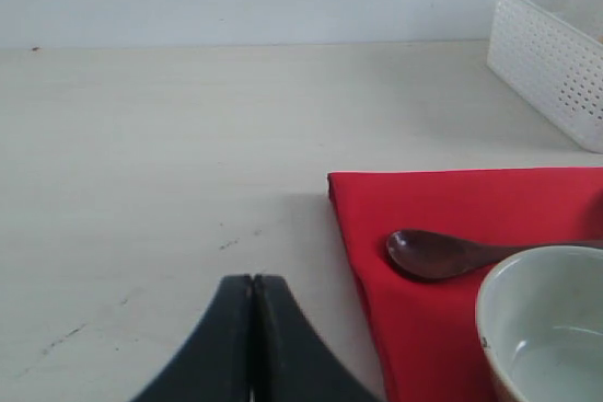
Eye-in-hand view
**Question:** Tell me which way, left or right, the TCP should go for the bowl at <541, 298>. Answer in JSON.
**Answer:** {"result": "right"}

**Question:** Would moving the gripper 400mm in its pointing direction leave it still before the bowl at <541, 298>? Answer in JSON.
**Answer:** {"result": false}

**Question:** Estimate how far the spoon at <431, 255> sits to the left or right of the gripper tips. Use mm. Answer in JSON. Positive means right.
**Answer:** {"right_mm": 115}

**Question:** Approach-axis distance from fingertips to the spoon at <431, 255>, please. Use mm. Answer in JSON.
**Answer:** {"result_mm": 207}

